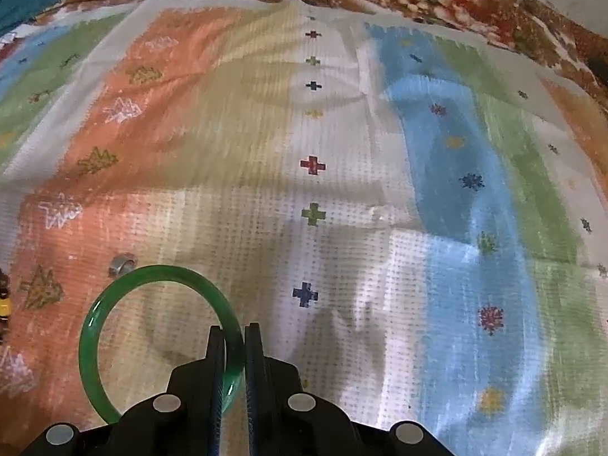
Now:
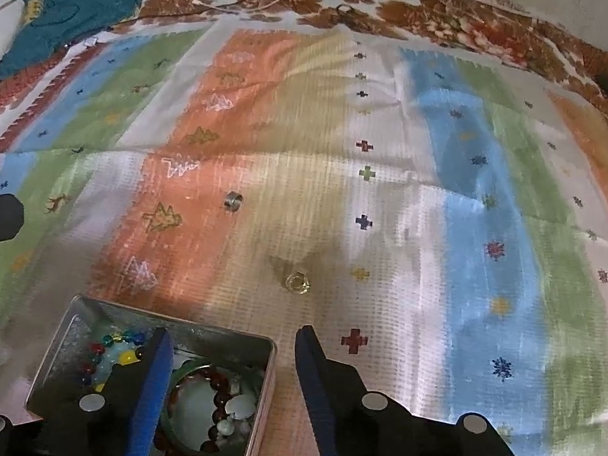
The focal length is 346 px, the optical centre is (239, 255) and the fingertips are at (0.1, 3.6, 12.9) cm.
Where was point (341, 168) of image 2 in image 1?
[275, 206]
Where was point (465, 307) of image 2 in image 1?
[444, 410]
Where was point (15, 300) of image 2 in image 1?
out of view
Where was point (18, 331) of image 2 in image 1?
out of view
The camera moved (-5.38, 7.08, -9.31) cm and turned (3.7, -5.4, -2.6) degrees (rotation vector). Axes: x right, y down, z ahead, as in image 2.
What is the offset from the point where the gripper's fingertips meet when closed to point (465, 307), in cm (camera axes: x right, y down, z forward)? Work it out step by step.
Match in image 1: (444, 410)
Lens distortion: too large to triangulate
Depth by eye ≈ 24.5 cm
Right of the camera ≈ 19.2 cm
Down from the camera ≈ 4.4 cm
From the fingertips = (right, down, depth) − fingertips = (19.2, 4.4, 24.5) − (0.1, 3.6, 12.9) = (19.1, 0.8, 11.6) cm
If I closed now, would that point be between the fingertips? no
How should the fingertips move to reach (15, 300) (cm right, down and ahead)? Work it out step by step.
Match in image 1: out of view, so can't triangulate
Depth by eye ≈ 28.3 cm
Right of the camera ≈ -21.8 cm
Down from the camera ≈ 4.4 cm
From the fingertips = (right, down, depth) − fingertips = (-21.8, 4.4, 28.3) − (0.1, 3.6, 12.9) = (-21.9, 0.8, 15.4) cm
If I closed now, would that point be between the fingertips? no
